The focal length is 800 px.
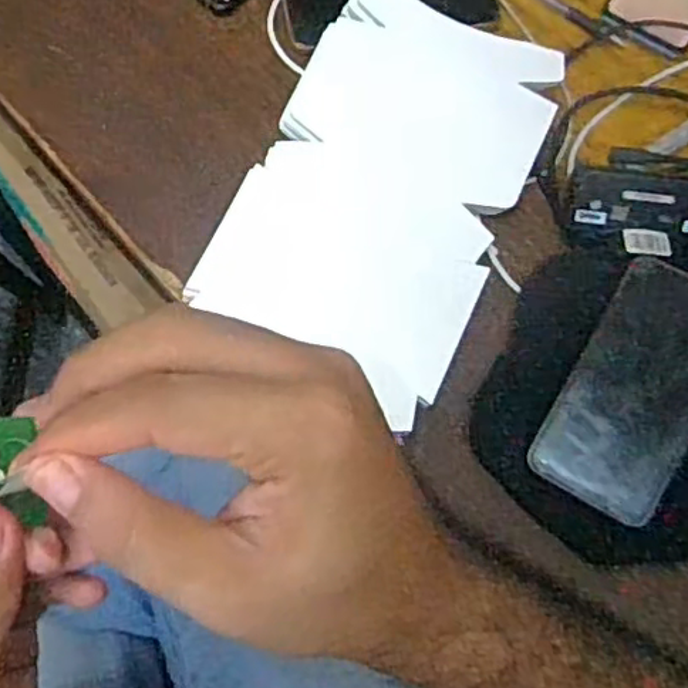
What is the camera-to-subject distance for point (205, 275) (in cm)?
54.7

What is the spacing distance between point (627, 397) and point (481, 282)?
0.384 ft

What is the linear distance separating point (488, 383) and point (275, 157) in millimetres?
220

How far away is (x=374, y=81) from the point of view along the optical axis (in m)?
0.590

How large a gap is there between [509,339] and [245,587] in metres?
0.371

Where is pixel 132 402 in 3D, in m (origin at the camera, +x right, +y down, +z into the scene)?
(-0.062, 0.017, 0.229)

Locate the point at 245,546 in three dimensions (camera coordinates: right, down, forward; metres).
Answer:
(-0.029, 0.057, 0.233)

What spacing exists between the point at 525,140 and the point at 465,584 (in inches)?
15.59

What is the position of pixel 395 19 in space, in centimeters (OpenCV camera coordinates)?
(3.9, -24.9, 60.0)

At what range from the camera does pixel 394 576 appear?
0.248m

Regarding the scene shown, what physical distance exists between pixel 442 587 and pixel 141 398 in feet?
0.376

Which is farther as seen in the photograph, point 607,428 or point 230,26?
point 230,26

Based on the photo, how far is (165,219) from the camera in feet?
1.856

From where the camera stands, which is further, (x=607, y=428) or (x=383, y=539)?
(x=607, y=428)

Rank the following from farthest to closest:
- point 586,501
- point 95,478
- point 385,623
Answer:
point 586,501 > point 385,623 > point 95,478

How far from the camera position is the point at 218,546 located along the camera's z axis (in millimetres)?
231

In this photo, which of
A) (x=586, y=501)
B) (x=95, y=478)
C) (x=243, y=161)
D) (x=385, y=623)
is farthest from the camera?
(x=243, y=161)

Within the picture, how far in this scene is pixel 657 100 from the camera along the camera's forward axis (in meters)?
0.629

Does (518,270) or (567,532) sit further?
(518,270)

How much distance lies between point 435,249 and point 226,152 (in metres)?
0.169

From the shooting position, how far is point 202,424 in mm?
225

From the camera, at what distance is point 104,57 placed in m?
0.610

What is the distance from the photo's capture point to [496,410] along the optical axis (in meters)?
0.549
